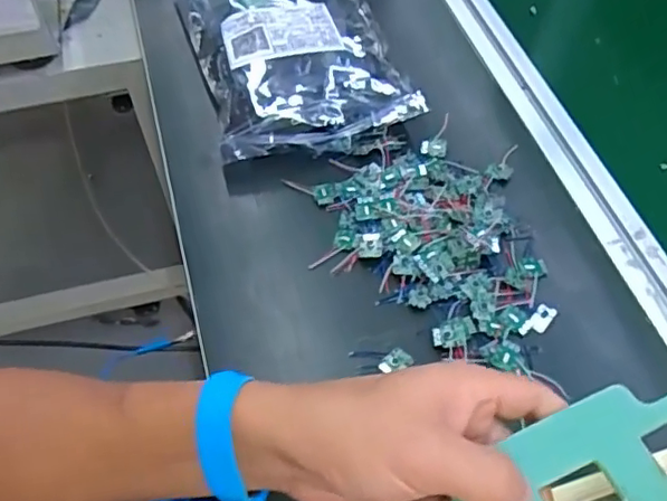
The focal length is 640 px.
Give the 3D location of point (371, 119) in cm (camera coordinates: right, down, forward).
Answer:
(3.0, -10.7, 51.4)

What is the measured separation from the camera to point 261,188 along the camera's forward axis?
51.3 centimetres

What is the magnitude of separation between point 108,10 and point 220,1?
216 mm

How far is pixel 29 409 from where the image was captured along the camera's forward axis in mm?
324

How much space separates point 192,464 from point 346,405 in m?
0.087

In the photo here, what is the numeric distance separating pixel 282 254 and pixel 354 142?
0.377ft

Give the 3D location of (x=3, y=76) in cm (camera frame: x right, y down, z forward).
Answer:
(-35.8, -18.9, 67.8)

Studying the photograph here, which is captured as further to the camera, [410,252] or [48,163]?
[48,163]

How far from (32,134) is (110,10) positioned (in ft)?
2.756

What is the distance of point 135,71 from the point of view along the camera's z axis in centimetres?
71.1

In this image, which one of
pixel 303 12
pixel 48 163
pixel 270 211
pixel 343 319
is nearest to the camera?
pixel 343 319

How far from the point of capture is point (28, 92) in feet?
2.317

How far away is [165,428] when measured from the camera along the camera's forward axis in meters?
0.311

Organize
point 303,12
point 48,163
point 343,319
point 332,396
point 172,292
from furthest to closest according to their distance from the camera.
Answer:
point 48,163
point 172,292
point 303,12
point 343,319
point 332,396

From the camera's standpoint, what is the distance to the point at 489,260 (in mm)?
457

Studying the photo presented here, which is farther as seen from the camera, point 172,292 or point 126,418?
point 172,292

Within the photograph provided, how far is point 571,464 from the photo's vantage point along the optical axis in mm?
289

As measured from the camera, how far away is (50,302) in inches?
43.94

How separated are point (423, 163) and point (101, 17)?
0.456 meters

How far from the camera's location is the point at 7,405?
326mm

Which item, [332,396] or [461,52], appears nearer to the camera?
[332,396]

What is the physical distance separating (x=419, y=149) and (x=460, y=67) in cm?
12.2

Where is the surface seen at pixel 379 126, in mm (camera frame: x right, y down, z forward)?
(37, -100, 513)
